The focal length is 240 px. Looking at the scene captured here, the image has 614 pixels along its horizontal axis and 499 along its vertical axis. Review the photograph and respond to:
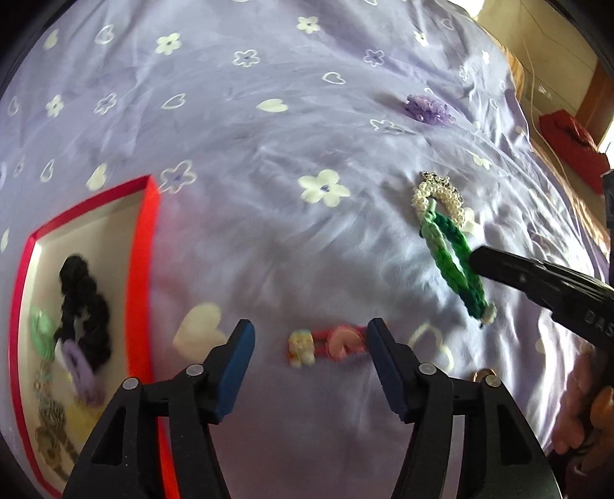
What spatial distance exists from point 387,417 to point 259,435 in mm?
71

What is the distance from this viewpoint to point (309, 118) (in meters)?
0.239

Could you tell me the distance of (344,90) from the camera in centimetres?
29.2

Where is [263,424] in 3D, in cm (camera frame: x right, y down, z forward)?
(-2.5, 8.6, 10.5)

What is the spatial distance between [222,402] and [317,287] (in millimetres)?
96

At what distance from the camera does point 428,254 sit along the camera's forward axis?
0.169m

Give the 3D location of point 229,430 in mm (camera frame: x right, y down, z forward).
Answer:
(-44, 91, 101)

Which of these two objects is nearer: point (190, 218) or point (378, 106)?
point (190, 218)

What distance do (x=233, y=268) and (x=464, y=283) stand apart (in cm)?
14.7

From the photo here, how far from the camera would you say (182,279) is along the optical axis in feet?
0.485

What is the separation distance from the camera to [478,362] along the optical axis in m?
0.125

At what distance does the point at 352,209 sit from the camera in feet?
0.604

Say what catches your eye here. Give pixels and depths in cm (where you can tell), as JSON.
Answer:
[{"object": "black scrunchie", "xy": [83, 303]}, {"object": "red-rimmed box", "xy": [148, 246], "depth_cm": 14.8}]

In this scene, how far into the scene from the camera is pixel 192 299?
14.1cm

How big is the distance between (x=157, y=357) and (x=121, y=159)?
249mm

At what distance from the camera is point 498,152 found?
0.299 metres

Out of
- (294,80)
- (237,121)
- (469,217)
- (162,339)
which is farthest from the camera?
(294,80)

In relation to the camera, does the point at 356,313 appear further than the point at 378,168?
No
